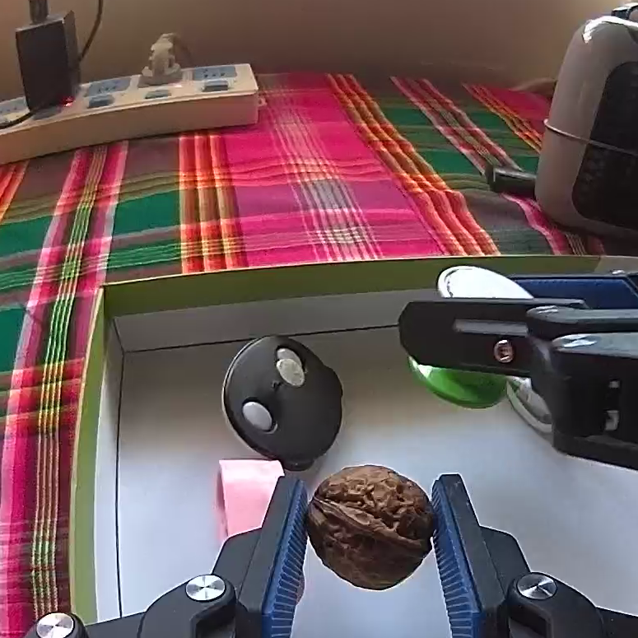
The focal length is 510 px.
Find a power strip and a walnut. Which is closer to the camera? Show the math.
Power strip: pixel (213, 96), depth ≈ 29.7 cm
Walnut: pixel (369, 520), depth ≈ 10.6 cm
Depths: 10.6 < 29.7
Closer: walnut
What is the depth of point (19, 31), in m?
0.224
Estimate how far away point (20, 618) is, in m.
0.113
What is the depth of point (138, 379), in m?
0.173
